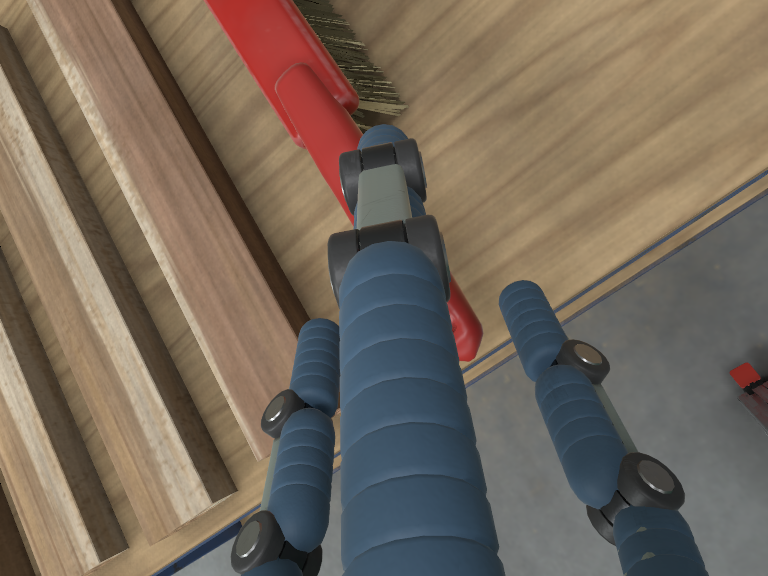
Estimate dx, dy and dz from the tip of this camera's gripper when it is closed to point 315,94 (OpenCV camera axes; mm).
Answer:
(-38, -82, 57)

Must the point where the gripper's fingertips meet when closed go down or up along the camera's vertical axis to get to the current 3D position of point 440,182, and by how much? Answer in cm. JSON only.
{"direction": "up", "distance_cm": 5.4}

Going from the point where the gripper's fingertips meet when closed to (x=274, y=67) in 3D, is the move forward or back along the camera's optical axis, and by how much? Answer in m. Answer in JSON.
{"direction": "forward", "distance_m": 0.073}

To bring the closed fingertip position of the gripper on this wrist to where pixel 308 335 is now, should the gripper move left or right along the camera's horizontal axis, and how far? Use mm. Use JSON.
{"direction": "left", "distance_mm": 35}

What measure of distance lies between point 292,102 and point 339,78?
0.92 inches

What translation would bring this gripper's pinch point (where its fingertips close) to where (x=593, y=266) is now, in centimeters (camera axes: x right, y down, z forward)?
(8.7, -0.9, 7.4)

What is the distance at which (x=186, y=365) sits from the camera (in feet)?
1.155

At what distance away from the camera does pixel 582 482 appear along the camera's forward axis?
12.7 centimetres

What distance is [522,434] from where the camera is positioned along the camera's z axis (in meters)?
1.051

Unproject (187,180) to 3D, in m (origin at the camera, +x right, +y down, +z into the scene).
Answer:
(-0.116, -0.063, 0.322)

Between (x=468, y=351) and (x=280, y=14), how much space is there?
0.174 m

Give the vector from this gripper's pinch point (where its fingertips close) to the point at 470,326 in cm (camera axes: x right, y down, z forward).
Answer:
(2.3, 1.4, 2.4)

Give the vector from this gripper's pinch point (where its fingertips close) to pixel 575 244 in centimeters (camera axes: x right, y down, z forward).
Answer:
(8.0, -2.0, 7.7)

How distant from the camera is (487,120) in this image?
0.887ft

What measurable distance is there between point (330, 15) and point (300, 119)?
0.102 meters

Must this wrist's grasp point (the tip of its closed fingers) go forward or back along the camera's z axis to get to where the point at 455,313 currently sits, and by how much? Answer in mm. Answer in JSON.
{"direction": "forward", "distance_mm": 25}

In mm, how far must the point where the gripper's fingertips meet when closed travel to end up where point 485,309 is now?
104

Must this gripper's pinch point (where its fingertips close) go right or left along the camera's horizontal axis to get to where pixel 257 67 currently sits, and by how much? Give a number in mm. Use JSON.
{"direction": "left", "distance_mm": 67}

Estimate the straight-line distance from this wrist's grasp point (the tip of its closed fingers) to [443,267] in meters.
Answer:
0.092

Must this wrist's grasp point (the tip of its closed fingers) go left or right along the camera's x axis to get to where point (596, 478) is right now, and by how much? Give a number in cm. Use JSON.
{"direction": "right", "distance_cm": 4.0}
